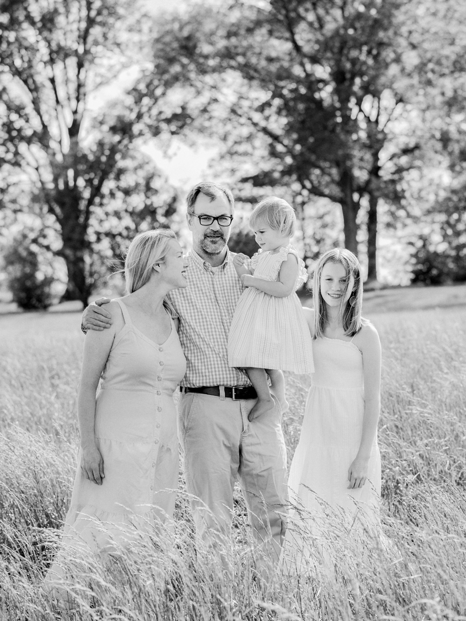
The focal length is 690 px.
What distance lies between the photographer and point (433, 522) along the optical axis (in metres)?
3.09

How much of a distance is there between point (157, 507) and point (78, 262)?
24.6 m

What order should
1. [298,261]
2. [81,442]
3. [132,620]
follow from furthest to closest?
[298,261] → [81,442] → [132,620]

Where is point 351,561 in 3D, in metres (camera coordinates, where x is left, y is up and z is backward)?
(-0.47, -0.99, -2.72)

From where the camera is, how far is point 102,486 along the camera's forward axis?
3.31 metres

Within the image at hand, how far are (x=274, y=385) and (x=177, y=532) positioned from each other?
1.01m

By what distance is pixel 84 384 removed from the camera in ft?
10.8

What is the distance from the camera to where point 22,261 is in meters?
29.2

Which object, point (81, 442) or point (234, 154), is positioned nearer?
point (81, 442)

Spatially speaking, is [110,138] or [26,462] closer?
[26,462]

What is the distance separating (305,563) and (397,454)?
6.34 ft

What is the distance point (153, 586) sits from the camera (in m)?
2.69

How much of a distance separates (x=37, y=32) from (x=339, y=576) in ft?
94.9

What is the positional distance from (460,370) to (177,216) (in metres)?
21.7

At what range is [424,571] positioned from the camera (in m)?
2.64

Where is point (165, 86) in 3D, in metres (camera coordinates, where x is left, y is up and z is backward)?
(2.55, 8.48, -26.17)

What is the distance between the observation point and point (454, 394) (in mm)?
5383

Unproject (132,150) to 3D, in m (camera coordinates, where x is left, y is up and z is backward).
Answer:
(4.04, 6.46, -27.95)

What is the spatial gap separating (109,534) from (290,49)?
24.9 m

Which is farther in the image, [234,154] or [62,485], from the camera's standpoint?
[234,154]

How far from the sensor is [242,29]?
81.6 ft

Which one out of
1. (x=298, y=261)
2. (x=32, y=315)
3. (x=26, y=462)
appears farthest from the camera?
(x=32, y=315)

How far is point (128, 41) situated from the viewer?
96.2 feet
